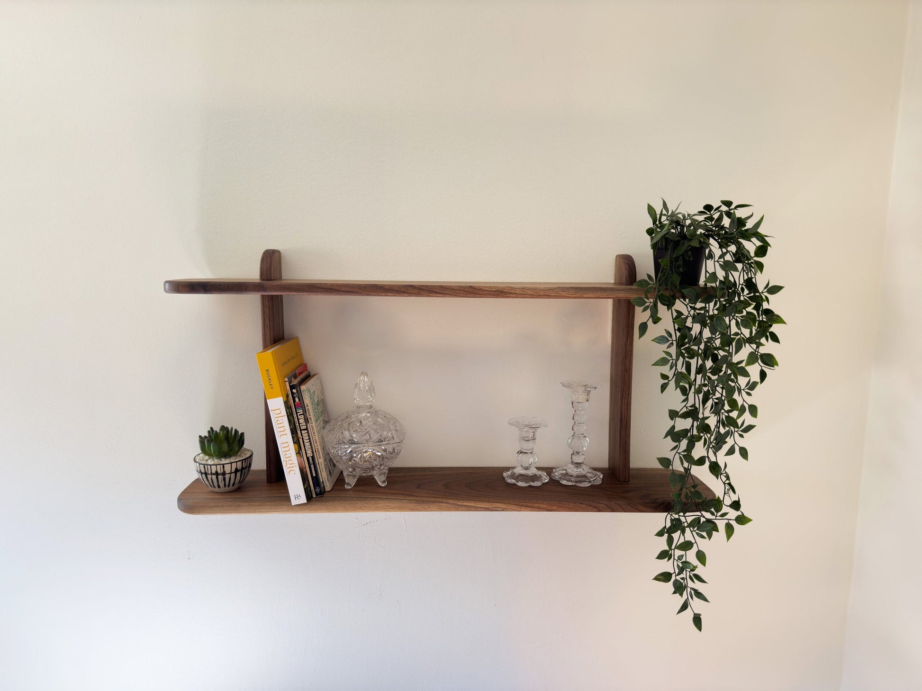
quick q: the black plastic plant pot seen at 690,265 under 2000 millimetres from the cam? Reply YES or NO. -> YES.
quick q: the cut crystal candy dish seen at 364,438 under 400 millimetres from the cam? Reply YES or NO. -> NO.
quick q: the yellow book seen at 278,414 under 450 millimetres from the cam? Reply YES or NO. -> NO.
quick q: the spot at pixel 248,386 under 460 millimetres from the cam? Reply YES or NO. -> NO.
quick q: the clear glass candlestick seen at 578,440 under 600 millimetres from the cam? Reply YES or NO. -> NO.
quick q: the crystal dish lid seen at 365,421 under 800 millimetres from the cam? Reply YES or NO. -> NO.
